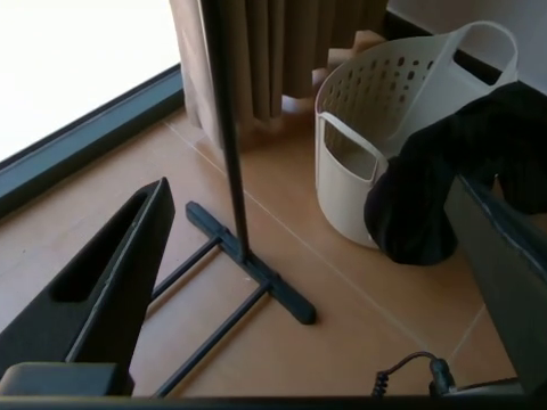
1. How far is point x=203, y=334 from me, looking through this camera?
0.812m
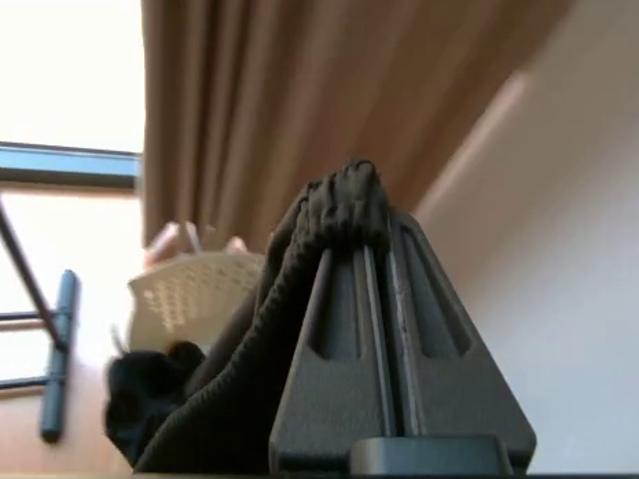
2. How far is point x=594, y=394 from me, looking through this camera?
0.840m
